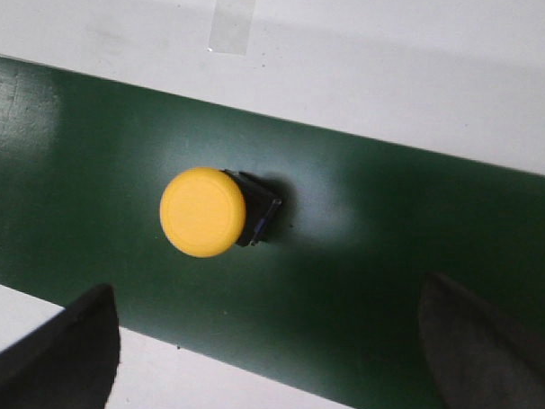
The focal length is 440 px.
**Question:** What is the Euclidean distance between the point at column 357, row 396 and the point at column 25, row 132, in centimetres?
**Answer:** Somewhere around 26.6 cm.

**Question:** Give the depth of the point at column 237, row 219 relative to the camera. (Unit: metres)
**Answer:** Close to 0.183 m.

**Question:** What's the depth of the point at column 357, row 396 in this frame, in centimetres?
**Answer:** Looks like 24.9 cm.

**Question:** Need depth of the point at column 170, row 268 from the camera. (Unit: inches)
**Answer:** That's 10.7 in.

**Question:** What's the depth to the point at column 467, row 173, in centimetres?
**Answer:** Close to 23.3 cm.

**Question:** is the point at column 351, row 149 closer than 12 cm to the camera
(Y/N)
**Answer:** N

